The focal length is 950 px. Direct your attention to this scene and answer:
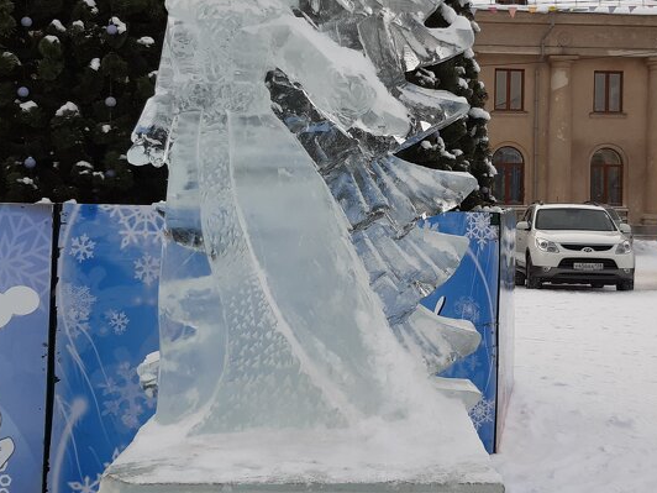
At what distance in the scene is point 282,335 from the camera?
2909mm

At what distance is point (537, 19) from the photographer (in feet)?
98.0

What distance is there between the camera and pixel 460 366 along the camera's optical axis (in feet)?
18.4

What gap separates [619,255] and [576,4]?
17.5 meters

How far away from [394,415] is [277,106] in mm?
1074

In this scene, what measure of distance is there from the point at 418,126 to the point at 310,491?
4.32ft

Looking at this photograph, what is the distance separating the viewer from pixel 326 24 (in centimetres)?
335

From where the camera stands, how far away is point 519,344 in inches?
393

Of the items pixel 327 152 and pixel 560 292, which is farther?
pixel 560 292

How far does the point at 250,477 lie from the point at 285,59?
4.10 ft

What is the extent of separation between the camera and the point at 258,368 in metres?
2.91

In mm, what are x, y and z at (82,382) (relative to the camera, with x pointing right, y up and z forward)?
(-1179, -649, 4789)

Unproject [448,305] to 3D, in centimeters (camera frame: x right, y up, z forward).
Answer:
(71, -35, 555)

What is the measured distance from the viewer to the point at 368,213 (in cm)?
331

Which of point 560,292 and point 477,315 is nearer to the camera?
point 477,315

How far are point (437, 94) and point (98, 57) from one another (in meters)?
2.16

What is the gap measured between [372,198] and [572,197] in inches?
1115

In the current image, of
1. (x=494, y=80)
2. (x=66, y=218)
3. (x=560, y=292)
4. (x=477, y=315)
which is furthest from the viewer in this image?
(x=494, y=80)

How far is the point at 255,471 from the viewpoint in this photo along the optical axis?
2632 mm

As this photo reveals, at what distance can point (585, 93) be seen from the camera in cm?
3031

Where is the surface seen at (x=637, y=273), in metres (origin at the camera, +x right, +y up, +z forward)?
(6.84, -0.62, 20.52)

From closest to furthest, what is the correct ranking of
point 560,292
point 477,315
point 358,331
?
point 358,331 < point 477,315 < point 560,292

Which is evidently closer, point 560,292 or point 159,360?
point 159,360
